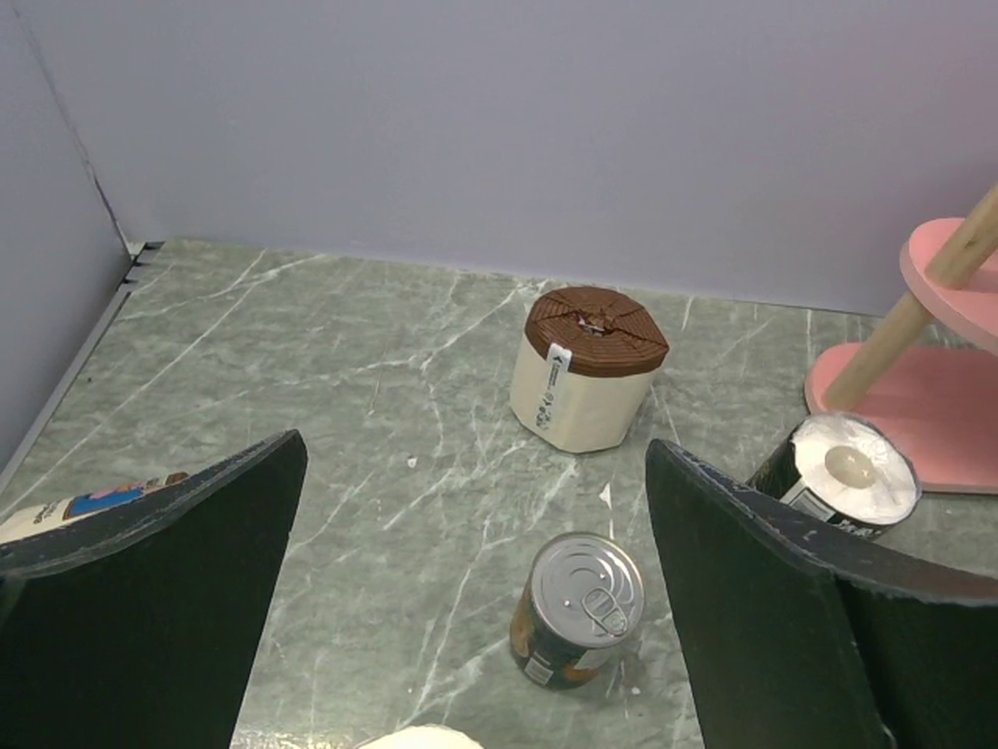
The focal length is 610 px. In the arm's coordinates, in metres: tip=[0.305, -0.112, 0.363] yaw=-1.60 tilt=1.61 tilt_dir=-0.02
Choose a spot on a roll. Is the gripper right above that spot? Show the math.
Roll: at (836, 468)
Going straight down, the gripper lands at: (416, 748)
Gap right in the picture ≈ 0.300 m
Gap up in the picture ≈ 0.179 m
Picture right, in the arm's axes = (cos(yaw), sin(yaw)) = (cos(-1.60), sin(-1.60)) = (-0.029, -1.000)
Picture up, in the arm's axes = (-sin(yaw), cos(yaw)) = (1.000, -0.029)
Move = gap right × picture right + gap up × picture up = 0.300 × (-0.029, -1.000) + 0.179 × (1.000, -0.029) = (0.170, -0.305) m
Target = tip + move = (0.305, -0.112) + (0.170, -0.305) = (0.475, -0.417) m
Distance to move = √(0.170² + (-0.305)²) = 0.349 m
Lined up (within 0.02 m)? 0.349 ≥ 0.02, so no
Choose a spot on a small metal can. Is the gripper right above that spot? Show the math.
Small metal can: at (580, 607)
Going straight down, the gripper lands at: (416, 748)
Gap right in the picture ≈ 0.090 m
Gap up in the picture ≈ 0.060 m
Picture right, in the arm's axes = (cos(yaw), sin(yaw)) = (cos(-1.60), sin(-1.60)) = (-0.029, -1.000)
Picture up, in the arm's axes = (-sin(yaw), cos(yaw)) = (1.000, -0.029)
Move = gap right × picture right + gap up × picture up = 0.090 × (-0.029, -1.000) + 0.060 × (1.000, -0.029) = (0.057, -0.092) m
Target = tip + move = (0.305, -0.112) + (0.057, -0.092) = (0.362, -0.204) m
Distance to move = √(0.057² + (-0.092)²) = 0.108 m
Lined up (within 0.02 m)? 0.108 ≥ 0.02, so no
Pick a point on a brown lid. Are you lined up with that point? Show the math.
Brown lid: at (612, 336)
Going straight down, the gripper lands at: (416, 748)
Gap right in the picture ≈ 0.131 m
Gap up in the picture ≈ 0.288 m
Picture right, in the arm's axes = (cos(yaw), sin(yaw)) = (cos(-1.60), sin(-1.60)) = (-0.029, -1.000)
Picture up, in the arm's axes = (-sin(yaw), cos(yaw)) = (1.000, -0.029)
Move = gap right × picture right + gap up × picture up = 0.131 × (-0.029, -1.000) + 0.288 × (1.000, -0.029) = (0.284, -0.139) m
Target = tip + move = (0.305, -0.112) + (0.284, -0.139) = (0.589, -0.251) m
Distance to move = √(0.284² + (-0.139)²) = 0.316 m
Lined up (within 0.02 m)? 0.316 ≥ 0.02, so no
